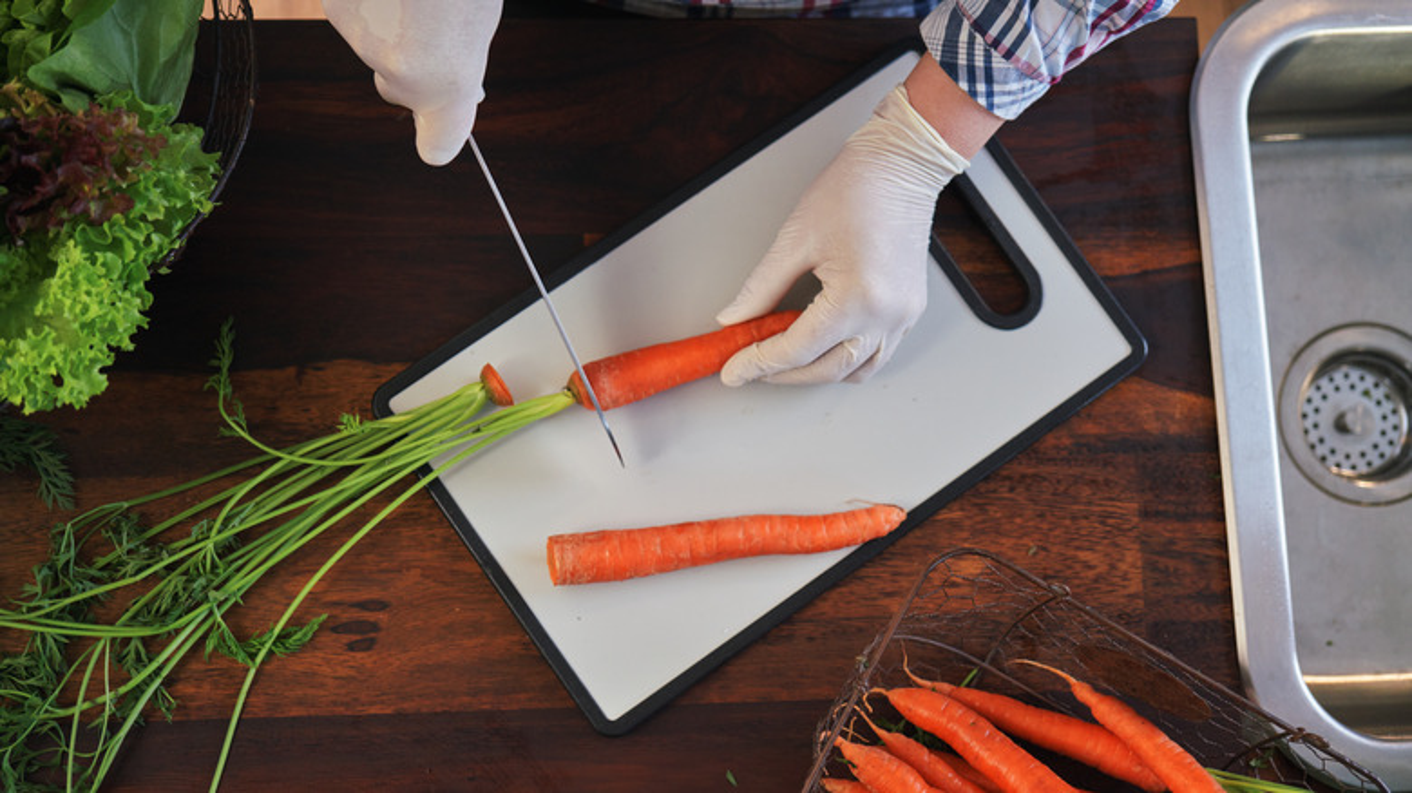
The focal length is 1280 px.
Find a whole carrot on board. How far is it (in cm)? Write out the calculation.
Pixel: (708, 544)
Edge pixels: (549, 562), (904, 515)
Apparent span = sqrt((904 - 549)**2 + (562 - 515)**2) = 358 px
True span ~ 18.9 cm
Distance from the camera = focal length * true span / apparent span = 1280 * 18.9 / 358 = 67.6 cm
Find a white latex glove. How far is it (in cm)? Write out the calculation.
Pixel: (851, 256)
Edge pixels: (782, 382), (924, 122)
Apparent span = sqrt((924 - 782)**2 + (382 - 122)**2) = 296 px
True span ~ 15.5 cm
Distance from the camera = focal length * true span / apparent span = 1280 * 15.5 / 296 = 67.0 cm
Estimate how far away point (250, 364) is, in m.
0.69
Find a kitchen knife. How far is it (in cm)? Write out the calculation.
Pixel: (545, 299)
Edge pixels: (473, 136), (625, 466)
Apparent span = sqrt((625 - 473)**2 + (466 - 136)**2) = 363 px
True span ~ 17.5 cm
Distance from the camera = focal length * true span / apparent span = 1280 * 17.5 / 363 = 61.7 cm
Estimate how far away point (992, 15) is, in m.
0.59
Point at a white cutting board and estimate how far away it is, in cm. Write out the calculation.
Pixel: (748, 428)
Edge pixels: (477, 553), (1068, 259)
Apparent span = sqrt((1068 - 477)**2 + (553 - 259)**2) = 660 px
True span ~ 36.2 cm
Distance from the camera = focal length * true span / apparent span = 1280 * 36.2 / 660 = 70.2 cm
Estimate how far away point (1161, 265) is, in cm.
71.6
